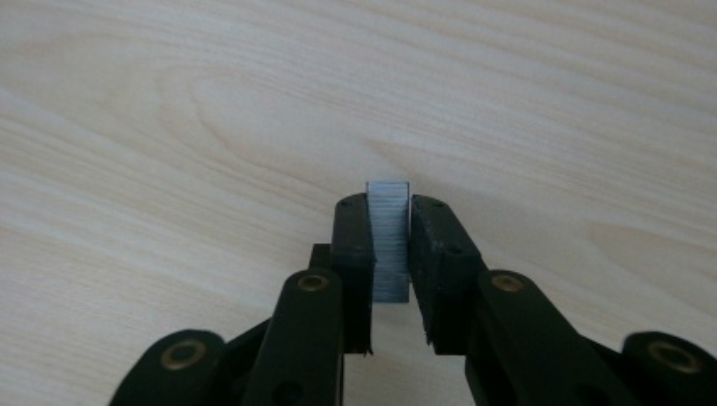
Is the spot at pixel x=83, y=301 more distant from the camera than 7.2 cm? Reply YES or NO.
YES.
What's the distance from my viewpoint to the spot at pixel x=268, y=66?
14.0 cm.
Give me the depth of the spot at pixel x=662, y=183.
13.8 cm.
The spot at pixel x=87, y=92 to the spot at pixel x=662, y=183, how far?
22.0 cm.
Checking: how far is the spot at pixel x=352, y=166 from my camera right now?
13.6 cm.
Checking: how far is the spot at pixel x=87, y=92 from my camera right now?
13.8 cm.
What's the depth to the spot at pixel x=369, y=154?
13.7 cm.
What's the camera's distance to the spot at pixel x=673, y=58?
14.3 cm.
